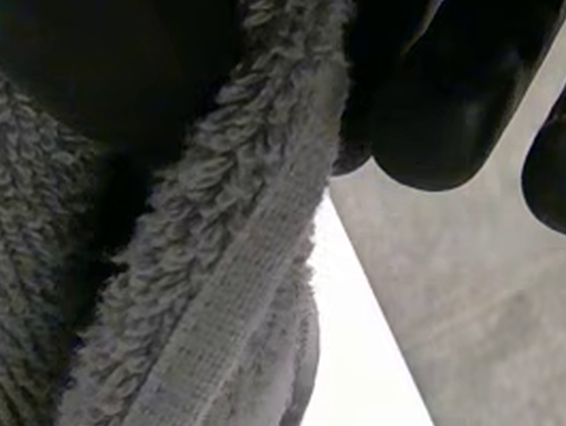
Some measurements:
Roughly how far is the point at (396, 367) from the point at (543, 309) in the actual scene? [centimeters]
Around 13.2 centimeters.

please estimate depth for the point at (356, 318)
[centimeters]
Around 71.4 centimeters.

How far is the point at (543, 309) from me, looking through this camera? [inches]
Around 27.0 inches.

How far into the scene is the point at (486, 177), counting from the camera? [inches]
Around 29.0 inches.

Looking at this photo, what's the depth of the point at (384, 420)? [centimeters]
Around 64.8 centimeters.

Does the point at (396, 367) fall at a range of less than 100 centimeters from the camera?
Yep.

